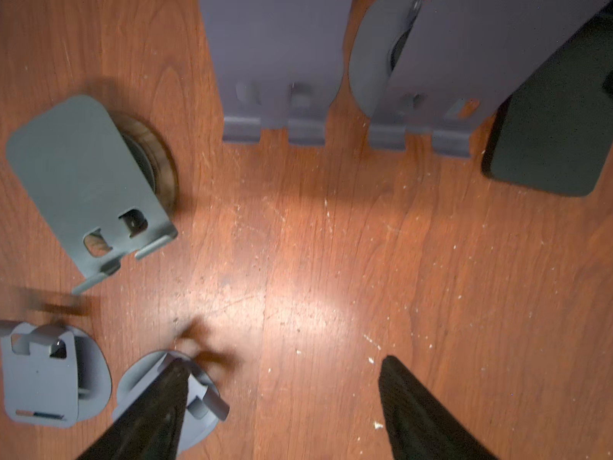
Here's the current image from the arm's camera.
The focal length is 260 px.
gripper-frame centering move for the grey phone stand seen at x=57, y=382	left: 17.3 centimeters, down: 9.8 centimeters
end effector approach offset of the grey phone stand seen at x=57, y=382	6.1 centimeters
